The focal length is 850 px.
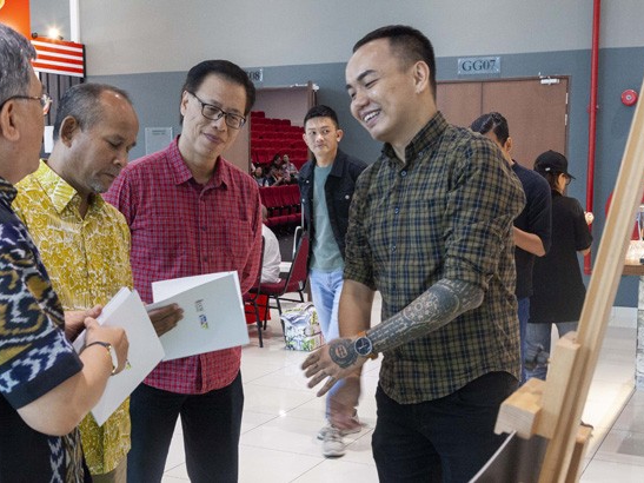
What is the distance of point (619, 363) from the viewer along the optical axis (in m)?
6.78

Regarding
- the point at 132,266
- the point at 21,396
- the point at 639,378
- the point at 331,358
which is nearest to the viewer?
the point at 21,396

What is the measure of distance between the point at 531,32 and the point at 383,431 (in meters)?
8.02

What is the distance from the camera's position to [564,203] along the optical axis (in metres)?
5.06

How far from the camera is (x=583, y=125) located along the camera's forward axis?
29.8ft

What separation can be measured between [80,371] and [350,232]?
1.02 meters

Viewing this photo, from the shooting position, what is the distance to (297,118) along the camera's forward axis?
677 inches

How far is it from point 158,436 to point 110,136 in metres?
0.94

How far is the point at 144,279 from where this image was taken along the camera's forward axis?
2.58 meters

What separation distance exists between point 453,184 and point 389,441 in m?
0.64

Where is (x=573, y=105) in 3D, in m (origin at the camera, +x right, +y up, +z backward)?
(2.69, 1.45, -9.13)

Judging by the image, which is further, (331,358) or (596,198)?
(596,198)

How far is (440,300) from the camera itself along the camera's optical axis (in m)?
1.81

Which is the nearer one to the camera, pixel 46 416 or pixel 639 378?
pixel 46 416

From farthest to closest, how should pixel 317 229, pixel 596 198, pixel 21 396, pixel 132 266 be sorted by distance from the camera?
pixel 596 198, pixel 317 229, pixel 132 266, pixel 21 396

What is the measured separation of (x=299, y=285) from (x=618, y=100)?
157 inches

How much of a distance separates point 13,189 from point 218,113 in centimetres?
124

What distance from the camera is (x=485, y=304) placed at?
1969 millimetres

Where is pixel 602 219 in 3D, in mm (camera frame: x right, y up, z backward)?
(2930, 228, -8950)

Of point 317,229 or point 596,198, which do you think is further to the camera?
point 596,198

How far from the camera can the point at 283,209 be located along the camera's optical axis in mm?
12496

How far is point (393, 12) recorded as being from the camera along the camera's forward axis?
32.6 feet

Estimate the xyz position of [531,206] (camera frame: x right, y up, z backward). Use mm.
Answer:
(1025, 170, -4183)
